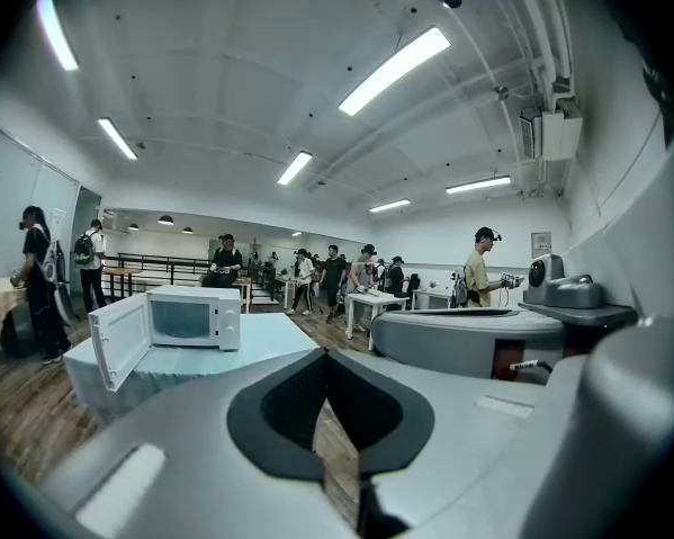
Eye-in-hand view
- At which pixel can you see the open-doored microwave, and how far away, in metres?
= (192, 317), 0.75 meters
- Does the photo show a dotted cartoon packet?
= no
